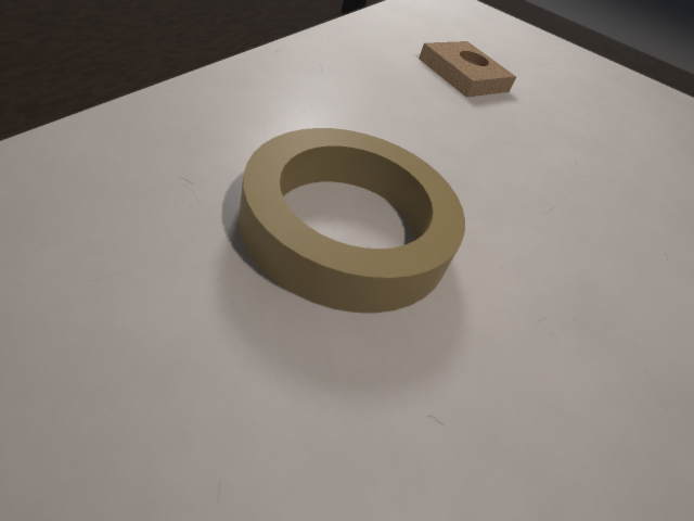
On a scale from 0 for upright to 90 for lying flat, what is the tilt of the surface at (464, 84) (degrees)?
Approx. 0 deg.
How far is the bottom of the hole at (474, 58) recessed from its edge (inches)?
Approx. 0.3 in.
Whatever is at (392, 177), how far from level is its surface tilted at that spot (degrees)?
Approx. 90 deg.
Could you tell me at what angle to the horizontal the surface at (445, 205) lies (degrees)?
Approx. 0 deg.
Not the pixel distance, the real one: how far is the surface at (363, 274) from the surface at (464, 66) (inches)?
Approx. 10.9 in.
